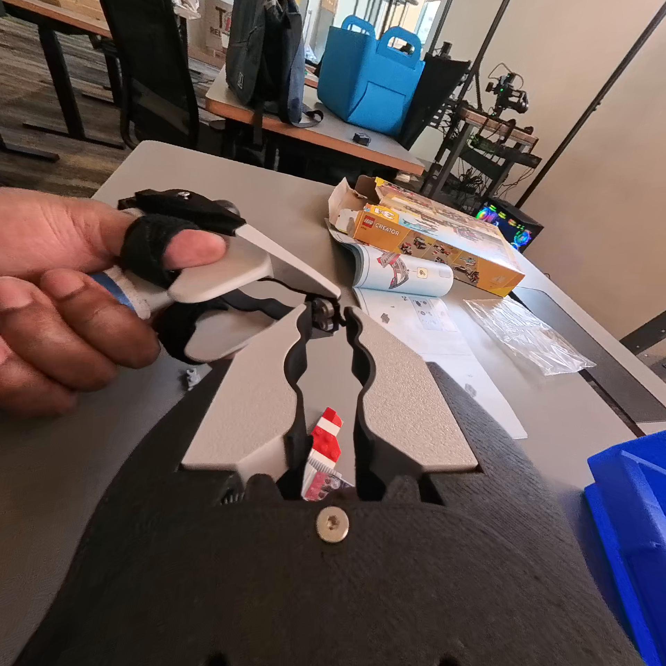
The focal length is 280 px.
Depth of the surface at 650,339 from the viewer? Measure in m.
around 1.187 metres
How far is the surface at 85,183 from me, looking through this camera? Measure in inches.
around 65.5 inches
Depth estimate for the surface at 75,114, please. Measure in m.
around 1.894 metres
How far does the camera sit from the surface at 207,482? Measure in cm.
around 6.0 centimetres
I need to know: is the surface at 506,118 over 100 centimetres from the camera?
yes
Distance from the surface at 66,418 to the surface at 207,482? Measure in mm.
around 165 millimetres
